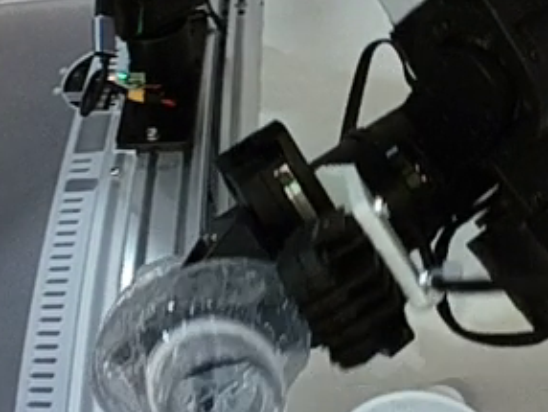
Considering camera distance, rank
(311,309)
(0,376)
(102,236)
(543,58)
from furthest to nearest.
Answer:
1. (102,236)
2. (0,376)
3. (543,58)
4. (311,309)

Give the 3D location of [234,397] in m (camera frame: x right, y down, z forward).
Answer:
(-0.009, 0.040, 0.135)

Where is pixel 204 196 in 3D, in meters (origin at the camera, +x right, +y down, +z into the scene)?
(-0.057, -0.007, 0.532)

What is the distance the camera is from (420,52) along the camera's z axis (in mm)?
220

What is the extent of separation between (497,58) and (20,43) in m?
0.615

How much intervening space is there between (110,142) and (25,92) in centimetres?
12.9

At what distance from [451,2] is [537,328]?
0.486 ft

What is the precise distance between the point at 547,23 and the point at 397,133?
0.082 metres

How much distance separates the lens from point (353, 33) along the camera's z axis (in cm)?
65.6

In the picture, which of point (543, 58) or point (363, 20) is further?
point (363, 20)

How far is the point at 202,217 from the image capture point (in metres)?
0.517

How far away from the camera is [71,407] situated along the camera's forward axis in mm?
421

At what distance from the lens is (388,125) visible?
267 millimetres

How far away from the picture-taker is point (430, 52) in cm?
21.6

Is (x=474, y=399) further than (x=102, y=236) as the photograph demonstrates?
No

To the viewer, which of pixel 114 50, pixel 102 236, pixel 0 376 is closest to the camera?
pixel 0 376

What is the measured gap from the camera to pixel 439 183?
0.249 m

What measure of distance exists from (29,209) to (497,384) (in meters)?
0.391

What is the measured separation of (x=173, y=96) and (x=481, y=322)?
1.082 ft

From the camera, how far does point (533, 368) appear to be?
1.357ft

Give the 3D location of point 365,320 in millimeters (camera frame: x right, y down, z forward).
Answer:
(23, 31, 170)

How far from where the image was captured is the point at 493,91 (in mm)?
199
